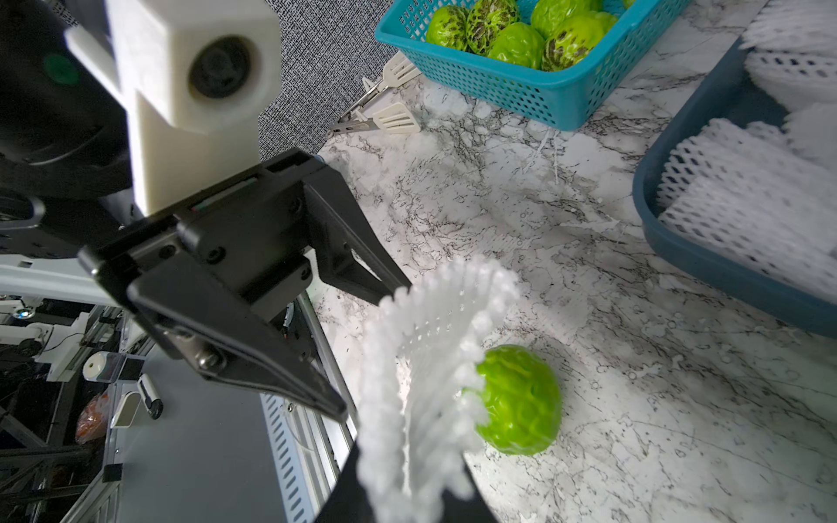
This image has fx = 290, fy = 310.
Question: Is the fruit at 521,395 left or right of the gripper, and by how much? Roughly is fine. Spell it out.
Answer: right: eight centimetres

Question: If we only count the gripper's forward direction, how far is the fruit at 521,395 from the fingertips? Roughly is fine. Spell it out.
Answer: eight centimetres

